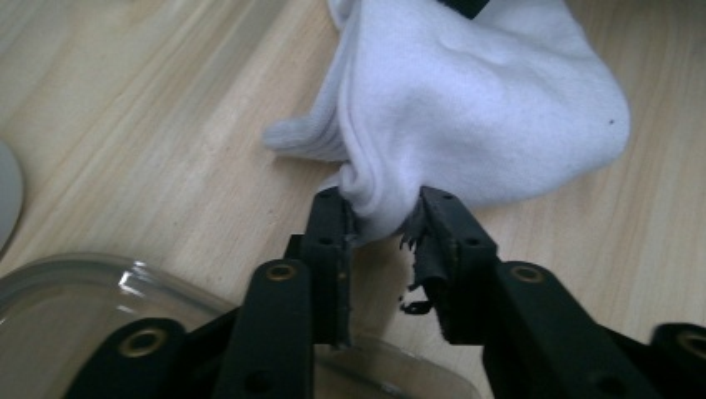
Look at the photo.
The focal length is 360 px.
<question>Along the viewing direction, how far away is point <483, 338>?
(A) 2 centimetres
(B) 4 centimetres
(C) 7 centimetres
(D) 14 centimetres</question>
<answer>C</answer>
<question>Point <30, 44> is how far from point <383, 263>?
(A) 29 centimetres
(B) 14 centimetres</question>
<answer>B</answer>
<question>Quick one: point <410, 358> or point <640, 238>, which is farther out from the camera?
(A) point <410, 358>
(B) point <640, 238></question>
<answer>B</answer>
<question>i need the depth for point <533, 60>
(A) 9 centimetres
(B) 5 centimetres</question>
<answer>A</answer>
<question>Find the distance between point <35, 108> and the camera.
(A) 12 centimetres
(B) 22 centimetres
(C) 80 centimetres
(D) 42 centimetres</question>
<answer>A</answer>
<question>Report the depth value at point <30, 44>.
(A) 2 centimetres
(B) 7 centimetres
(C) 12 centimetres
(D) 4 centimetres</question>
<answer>C</answer>
